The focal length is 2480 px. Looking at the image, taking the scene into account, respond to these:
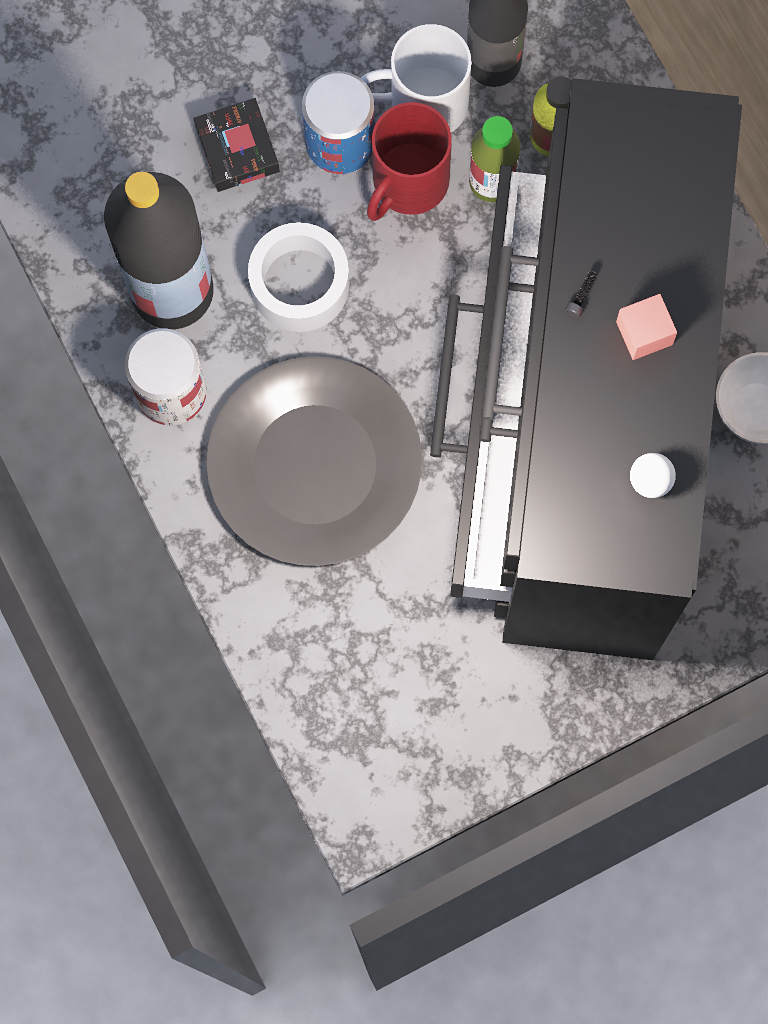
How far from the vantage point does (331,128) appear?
252.7 centimetres

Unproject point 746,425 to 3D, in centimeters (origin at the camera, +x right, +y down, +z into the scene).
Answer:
(37.4, -8.9, 256.5)

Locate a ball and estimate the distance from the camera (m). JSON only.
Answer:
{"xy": [652, 475], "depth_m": 2.164}

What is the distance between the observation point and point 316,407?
2.573 metres

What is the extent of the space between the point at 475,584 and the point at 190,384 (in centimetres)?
35.5

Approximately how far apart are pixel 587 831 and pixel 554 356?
437 millimetres

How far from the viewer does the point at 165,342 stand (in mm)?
2479

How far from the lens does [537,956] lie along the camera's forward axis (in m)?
3.175

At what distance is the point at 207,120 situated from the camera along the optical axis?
8.586 feet

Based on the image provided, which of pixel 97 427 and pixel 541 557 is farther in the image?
pixel 97 427

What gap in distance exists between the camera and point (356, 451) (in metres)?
2.562

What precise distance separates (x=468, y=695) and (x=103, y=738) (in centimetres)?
39.8

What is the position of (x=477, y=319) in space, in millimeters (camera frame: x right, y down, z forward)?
(98, -201, 2596)

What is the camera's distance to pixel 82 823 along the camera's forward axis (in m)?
3.217

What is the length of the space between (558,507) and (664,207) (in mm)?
297

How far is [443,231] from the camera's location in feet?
8.588

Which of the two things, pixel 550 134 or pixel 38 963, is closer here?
pixel 550 134

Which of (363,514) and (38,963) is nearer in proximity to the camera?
(363,514)

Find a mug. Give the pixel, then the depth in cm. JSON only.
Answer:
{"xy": [409, 160], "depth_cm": 263.1}
